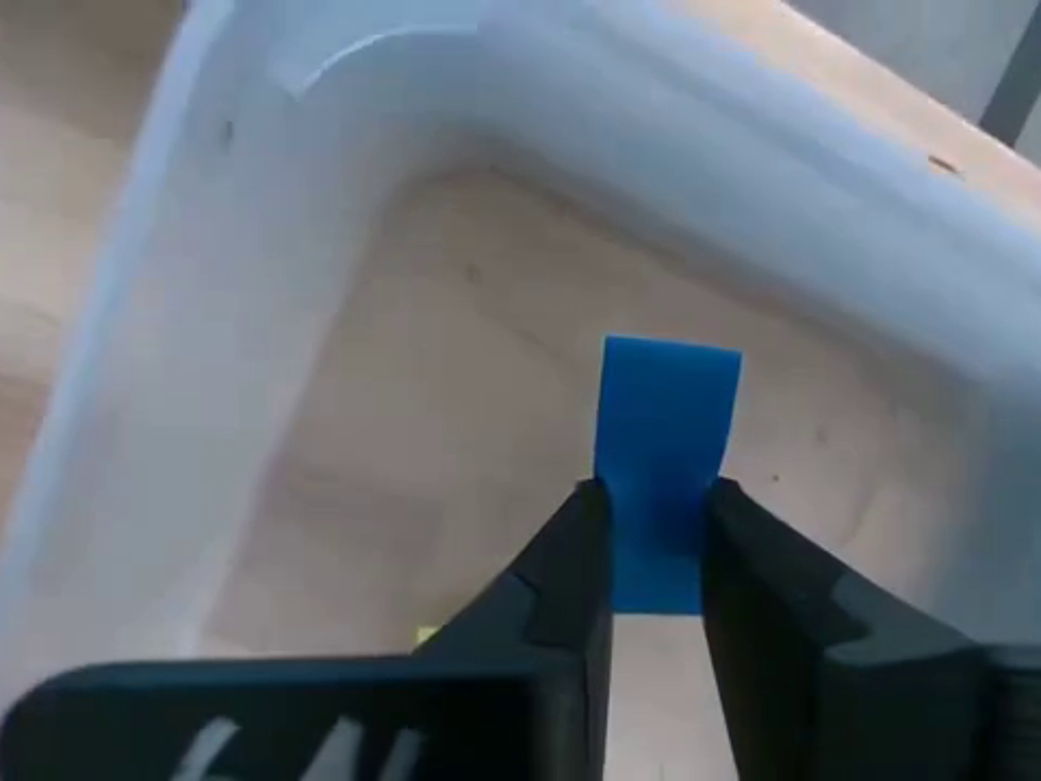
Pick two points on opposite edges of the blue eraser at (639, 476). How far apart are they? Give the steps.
Physical size ≈ 1.7 cm
Edges: (596, 471), (712, 485)
Apparent size = √((712 - 596)² + (485 - 471)²) = 117 px
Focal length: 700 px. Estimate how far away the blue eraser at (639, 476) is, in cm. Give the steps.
Distance = focal length · physical size / apparent size = 700 · 1.7 / 117 = 10.2 cm
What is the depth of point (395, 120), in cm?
11.1
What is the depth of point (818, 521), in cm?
14.0
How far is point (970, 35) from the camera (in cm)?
12.8
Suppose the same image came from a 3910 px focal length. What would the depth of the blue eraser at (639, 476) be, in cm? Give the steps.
Distance = focal length · physical size / apparent size = 3910 · 1.7 / 117 = 56.8 cm
